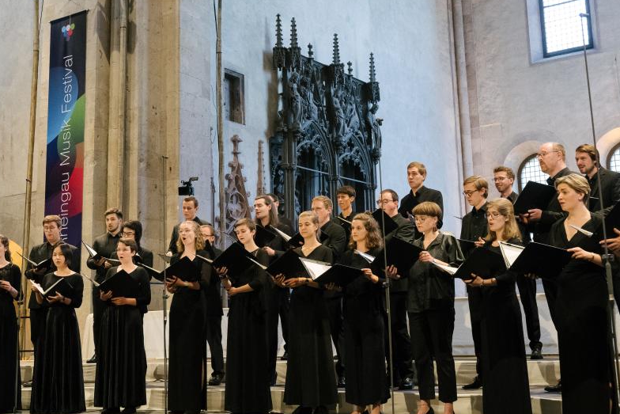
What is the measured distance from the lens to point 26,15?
12.5 metres

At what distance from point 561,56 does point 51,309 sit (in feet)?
43.6

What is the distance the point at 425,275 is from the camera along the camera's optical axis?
6374 mm

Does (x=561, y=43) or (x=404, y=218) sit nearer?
(x=404, y=218)

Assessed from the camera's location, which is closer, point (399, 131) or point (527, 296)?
point (527, 296)

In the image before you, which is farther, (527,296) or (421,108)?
(421,108)

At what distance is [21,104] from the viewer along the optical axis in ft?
40.3

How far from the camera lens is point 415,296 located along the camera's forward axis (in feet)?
21.0

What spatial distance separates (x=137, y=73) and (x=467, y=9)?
10829 mm

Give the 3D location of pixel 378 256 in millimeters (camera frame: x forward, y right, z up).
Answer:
(6542, 487, -346)

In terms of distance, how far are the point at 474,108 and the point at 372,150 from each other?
15.9 feet

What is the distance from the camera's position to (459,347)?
11.3m

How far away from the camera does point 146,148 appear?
1102 cm

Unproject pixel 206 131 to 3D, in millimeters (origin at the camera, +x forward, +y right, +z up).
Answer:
(11647, -1330, 964)

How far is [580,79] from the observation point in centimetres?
1787

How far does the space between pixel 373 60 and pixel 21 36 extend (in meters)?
6.18

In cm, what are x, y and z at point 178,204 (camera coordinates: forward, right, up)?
(1106, -159, 3)

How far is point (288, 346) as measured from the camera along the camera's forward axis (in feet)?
24.2

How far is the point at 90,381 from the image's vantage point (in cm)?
968

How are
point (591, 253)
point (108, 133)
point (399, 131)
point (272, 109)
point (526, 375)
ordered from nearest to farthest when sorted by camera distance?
point (591, 253) → point (526, 375) → point (108, 133) → point (272, 109) → point (399, 131)

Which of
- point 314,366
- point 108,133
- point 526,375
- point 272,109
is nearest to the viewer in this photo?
point 526,375

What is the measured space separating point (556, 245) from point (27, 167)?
8.07 meters

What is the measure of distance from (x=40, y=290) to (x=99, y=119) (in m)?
3.61
